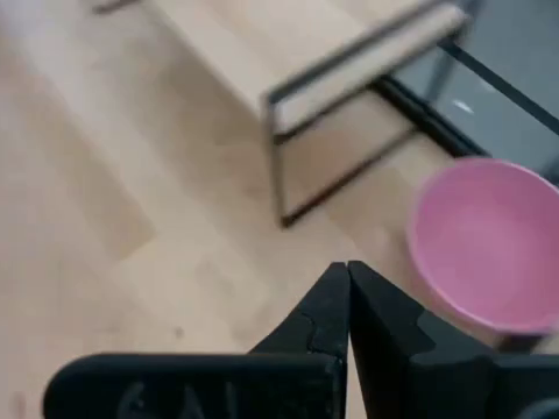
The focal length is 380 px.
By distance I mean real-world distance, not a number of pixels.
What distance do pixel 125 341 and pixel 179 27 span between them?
258 millimetres

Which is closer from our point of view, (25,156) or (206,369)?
(206,369)

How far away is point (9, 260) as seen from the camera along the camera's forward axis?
36.4 centimetres

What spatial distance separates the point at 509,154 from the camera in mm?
1370

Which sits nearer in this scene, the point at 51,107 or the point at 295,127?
the point at 295,127

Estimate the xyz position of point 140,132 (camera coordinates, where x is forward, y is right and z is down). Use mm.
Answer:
(424, -151, -85)

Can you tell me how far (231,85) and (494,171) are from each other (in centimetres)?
25.3

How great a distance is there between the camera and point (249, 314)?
1.105 feet

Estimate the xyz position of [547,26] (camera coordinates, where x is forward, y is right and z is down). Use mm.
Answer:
(1653, 1251, -856)

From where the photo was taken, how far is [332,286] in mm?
85

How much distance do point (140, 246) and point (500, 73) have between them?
1706 millimetres

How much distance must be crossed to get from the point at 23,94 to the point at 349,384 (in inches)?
18.44

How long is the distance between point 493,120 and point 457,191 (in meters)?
1.325

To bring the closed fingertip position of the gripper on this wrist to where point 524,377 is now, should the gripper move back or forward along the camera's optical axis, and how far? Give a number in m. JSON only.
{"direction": "back", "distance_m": 0.075}

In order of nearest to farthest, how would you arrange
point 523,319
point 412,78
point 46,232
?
1. point 523,319
2. point 46,232
3. point 412,78

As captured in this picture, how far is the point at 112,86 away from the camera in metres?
0.453

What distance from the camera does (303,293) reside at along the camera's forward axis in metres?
0.344

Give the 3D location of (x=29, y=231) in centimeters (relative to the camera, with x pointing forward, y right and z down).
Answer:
(37.6, -23.8, 2.1)

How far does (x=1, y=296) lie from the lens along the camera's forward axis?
35.0 cm

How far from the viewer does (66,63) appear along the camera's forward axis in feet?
1.543

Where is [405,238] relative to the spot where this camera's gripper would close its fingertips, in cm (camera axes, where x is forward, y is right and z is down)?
(25.7, 10.7, 0.9)

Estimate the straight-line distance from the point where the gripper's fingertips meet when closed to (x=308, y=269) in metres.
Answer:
0.249

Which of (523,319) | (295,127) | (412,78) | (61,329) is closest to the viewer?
(295,127)

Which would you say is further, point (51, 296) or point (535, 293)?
point (51, 296)

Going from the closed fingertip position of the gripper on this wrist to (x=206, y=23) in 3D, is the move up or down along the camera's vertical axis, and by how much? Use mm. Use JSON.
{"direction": "up", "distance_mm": 157}

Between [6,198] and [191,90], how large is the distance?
8.66 inches

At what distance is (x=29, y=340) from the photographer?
0.332 meters
